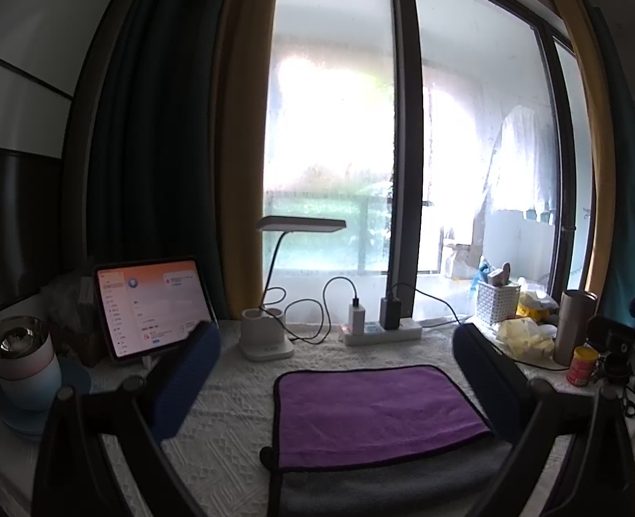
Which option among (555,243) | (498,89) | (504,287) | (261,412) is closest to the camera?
(261,412)

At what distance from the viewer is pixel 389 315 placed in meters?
0.609

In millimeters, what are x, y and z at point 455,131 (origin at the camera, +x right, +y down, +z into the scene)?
(437, -402, 750)

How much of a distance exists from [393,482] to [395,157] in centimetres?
77.4

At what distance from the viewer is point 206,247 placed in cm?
58.0

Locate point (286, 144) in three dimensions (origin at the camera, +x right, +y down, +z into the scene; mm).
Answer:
(-86, -305, 709)

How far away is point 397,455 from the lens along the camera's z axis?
271 mm

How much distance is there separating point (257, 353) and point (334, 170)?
1.676ft

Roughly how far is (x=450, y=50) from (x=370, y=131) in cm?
46.4

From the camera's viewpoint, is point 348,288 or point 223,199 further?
point 348,288

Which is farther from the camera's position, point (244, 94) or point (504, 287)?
point (504, 287)

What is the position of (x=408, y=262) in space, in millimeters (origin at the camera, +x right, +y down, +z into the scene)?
(261, 14, 781)

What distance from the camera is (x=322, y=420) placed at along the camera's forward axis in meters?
0.343

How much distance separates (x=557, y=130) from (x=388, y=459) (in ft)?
4.516

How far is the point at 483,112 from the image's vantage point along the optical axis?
29.68 inches

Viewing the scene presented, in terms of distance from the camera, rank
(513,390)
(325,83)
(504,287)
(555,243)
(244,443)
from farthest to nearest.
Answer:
(555,243) > (325,83) > (504,287) > (244,443) > (513,390)

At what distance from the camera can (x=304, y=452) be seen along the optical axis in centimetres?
28.1

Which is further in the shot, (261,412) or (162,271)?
(162,271)

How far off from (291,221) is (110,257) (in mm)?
480

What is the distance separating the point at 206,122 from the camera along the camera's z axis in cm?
49.4

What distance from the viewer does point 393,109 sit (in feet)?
2.414

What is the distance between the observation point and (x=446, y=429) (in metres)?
0.304

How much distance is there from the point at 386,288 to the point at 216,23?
849mm
